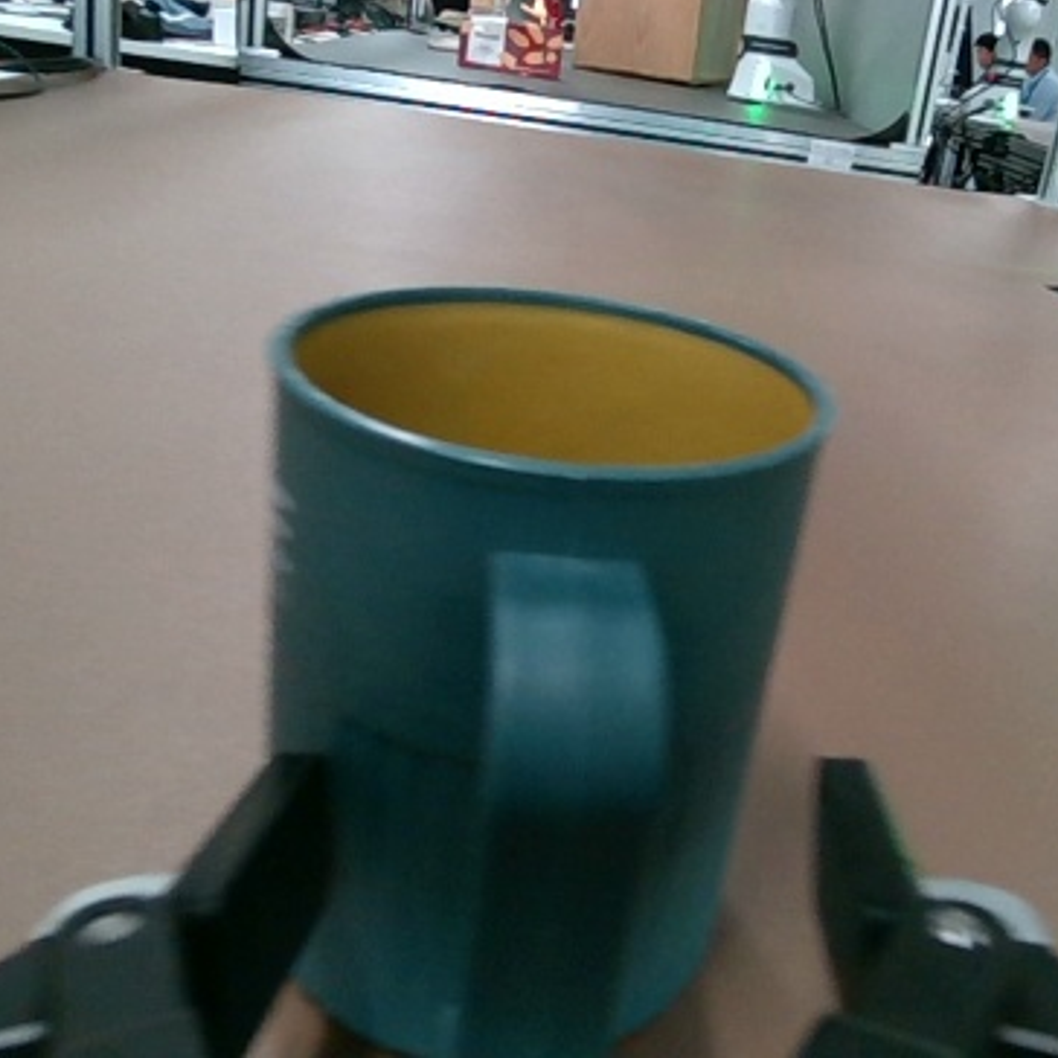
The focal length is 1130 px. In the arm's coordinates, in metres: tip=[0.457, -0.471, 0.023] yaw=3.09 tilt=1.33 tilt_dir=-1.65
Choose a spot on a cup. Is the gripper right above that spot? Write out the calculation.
Cup: at (544, 539)
Going straight down, the gripper lands at: (549, 967)
Error right in the picture ≈ -0.008 m
Error up in the picture ≈ -0.025 m (measured parallel to the ground, though from here the point appears above the landing spot)
Picture right, in the arm's axes = (cos(yaw), sin(yaw)) = (cos(3.09), sin(3.09)) = (-0.999, 0.052)
Picture up, in the arm's axes = (-sin(yaw), cos(yaw)) = (-0.052, -0.999)
Move = error right × picture right + error up × picture up = -0.008 × (-0.999, 0.052) + (-0.025) × (-0.052, -0.999) = (0.009, 0.025) m
Goal = tip + move = (0.457, -0.471) + (0.009, 0.025) = (0.466, -0.446) m
Distance to move = √(0.009² + 0.025²) = 0.027 m
Lined up (within 0.02 m)? 0.027 ≥ 0.02, so no
